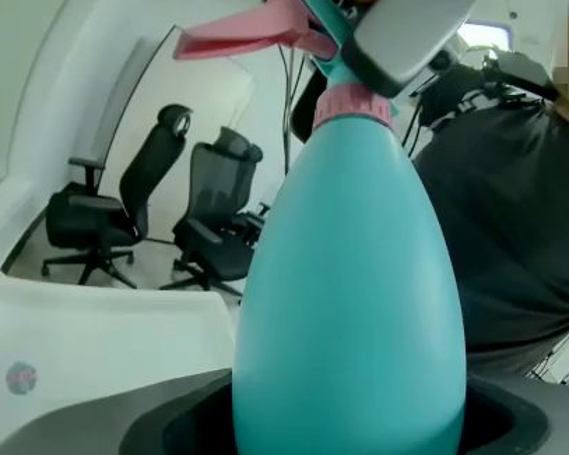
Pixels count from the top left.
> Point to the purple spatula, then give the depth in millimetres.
Not in the image.
